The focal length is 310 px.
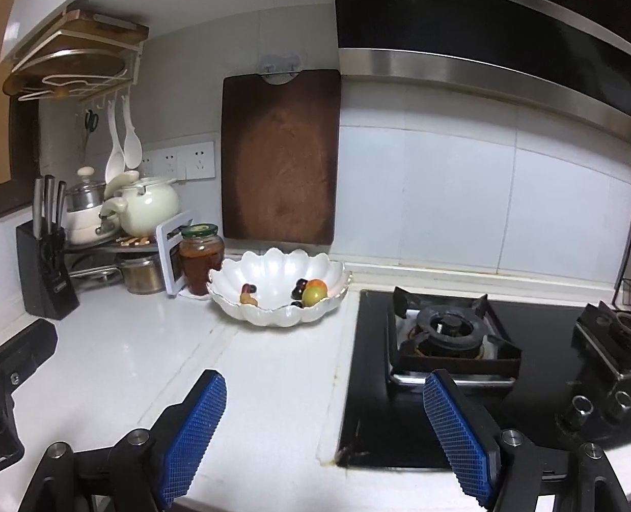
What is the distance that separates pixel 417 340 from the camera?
413 mm

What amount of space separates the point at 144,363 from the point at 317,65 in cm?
66.8

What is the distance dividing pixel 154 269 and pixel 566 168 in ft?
3.26

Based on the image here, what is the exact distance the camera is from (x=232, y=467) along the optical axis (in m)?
0.27

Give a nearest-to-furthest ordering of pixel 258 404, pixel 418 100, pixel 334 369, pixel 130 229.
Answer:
pixel 258 404, pixel 334 369, pixel 418 100, pixel 130 229

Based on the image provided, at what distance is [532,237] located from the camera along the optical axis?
62.5cm

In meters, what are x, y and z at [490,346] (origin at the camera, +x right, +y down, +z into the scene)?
(0.271, 0.135, 0.416)

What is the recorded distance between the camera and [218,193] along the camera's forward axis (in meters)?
0.74

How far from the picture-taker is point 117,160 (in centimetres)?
64.4

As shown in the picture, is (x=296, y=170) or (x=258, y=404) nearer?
(x=258, y=404)

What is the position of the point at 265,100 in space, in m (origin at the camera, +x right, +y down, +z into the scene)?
(-0.110, -0.340, 0.618)

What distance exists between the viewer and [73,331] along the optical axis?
1.647ft

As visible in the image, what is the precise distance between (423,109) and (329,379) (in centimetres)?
55.7

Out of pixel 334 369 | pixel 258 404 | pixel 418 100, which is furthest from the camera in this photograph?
pixel 418 100

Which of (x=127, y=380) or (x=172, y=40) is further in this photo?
(x=172, y=40)

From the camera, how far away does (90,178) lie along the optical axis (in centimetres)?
65.1

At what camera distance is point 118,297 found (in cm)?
64.7

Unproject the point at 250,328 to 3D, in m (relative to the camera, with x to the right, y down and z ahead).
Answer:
(-0.118, 0.129, 0.546)

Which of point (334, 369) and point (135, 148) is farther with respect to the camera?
point (135, 148)

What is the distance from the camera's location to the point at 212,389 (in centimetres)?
9.6

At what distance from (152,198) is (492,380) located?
0.74 meters

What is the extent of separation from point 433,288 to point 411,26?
0.57m

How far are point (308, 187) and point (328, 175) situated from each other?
0.166ft
